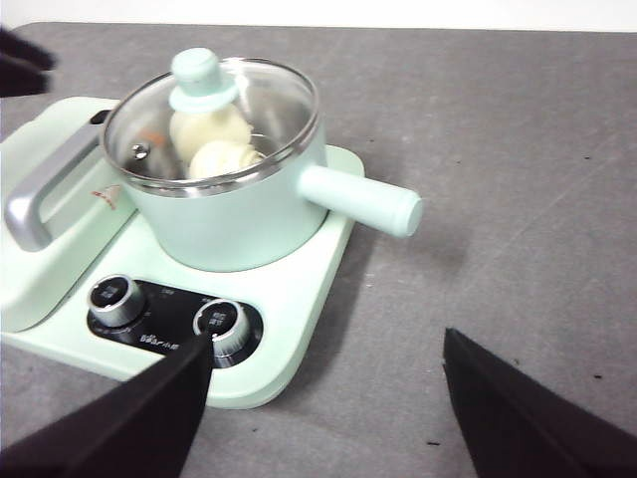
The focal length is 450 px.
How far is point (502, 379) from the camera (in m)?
0.09
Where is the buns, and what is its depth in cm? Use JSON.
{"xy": [214, 144], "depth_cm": 34.6}
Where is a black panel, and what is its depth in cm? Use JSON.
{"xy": [170, 324], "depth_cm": 31.4}
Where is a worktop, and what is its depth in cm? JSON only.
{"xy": [519, 148], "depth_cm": 48.4}
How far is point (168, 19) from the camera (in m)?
0.82
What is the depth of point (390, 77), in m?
0.61
